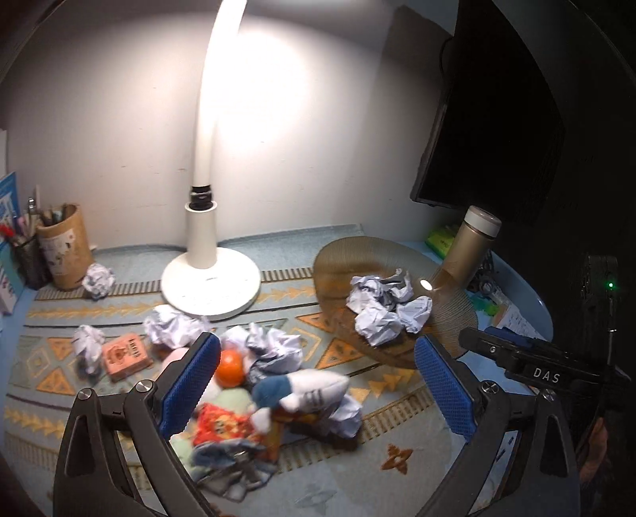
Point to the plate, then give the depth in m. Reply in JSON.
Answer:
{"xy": [358, 259], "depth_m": 0.432}

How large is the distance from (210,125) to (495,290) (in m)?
0.68

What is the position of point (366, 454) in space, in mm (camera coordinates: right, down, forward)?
(54, 201, 199)

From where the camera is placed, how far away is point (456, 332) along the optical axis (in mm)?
320

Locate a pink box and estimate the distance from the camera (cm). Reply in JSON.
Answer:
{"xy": [126, 354], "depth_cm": 20.4}

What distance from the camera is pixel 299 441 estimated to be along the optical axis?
20.3 centimetres

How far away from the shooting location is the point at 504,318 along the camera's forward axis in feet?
1.33

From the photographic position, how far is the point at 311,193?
446 millimetres

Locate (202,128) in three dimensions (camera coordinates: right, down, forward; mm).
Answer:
(-138, -168, 243)

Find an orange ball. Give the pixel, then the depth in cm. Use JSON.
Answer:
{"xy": [230, 368], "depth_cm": 21.2}

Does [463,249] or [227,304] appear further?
[463,249]

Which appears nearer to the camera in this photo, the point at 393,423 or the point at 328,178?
the point at 393,423

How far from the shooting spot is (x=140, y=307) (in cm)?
28.2

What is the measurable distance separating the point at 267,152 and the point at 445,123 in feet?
1.02

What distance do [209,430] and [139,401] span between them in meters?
0.14

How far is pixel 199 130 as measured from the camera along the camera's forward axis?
0.24 m

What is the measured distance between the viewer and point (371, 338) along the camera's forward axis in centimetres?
30.7

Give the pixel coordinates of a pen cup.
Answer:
[64,247]

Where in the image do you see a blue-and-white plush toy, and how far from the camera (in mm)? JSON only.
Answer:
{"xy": [314, 389], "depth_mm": 175}

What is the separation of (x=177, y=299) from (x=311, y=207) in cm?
29.5

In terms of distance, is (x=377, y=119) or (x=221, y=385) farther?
(x=377, y=119)

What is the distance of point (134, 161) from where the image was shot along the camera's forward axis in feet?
0.91
